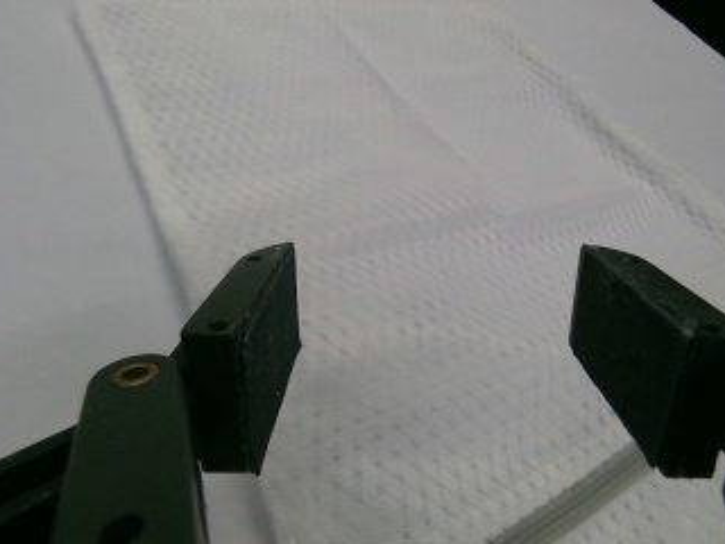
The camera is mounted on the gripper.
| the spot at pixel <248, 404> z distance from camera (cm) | 7 |
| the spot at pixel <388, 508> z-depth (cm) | 15 |
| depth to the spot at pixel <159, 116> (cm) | 22 |
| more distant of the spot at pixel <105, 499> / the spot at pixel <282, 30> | spot at pixel <282, 30> |
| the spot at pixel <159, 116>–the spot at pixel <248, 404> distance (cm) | 19 |
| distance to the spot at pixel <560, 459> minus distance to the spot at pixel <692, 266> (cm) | -8 |
